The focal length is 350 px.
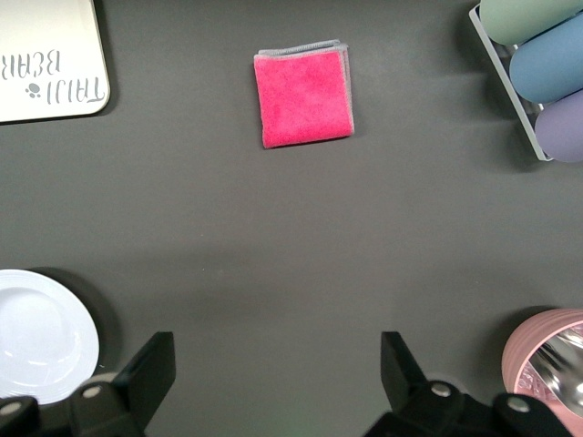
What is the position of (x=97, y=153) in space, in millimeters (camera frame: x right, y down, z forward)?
(-277, -93, 491)

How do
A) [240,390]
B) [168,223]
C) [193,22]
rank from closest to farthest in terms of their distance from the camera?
[193,22]
[168,223]
[240,390]

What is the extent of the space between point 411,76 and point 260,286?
36.1 cm

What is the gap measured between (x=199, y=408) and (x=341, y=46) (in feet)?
1.925

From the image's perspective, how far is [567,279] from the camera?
0.517 metres

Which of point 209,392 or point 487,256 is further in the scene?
point 209,392

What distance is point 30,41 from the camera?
0.459 metres

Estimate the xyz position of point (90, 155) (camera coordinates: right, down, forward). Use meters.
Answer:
(-0.287, -0.091, 0.492)

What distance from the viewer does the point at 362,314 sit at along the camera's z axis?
1.755ft

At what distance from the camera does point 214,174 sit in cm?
49.5

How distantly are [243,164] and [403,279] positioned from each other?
287mm

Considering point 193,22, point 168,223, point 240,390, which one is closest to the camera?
point 193,22

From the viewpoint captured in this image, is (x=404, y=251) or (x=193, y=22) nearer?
(x=193, y=22)

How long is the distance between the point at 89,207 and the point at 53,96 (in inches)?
6.11

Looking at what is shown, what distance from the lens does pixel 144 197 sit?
1.652 feet

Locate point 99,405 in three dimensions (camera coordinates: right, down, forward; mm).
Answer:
(-55, 52, 97)

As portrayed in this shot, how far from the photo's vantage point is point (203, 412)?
0.577 meters

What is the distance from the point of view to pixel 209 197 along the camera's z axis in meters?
0.502

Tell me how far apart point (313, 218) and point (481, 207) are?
238 millimetres

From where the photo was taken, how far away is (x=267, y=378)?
1.840 feet

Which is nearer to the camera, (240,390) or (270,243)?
(270,243)

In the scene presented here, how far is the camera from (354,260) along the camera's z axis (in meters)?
0.518

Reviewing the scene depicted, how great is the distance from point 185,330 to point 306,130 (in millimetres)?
354
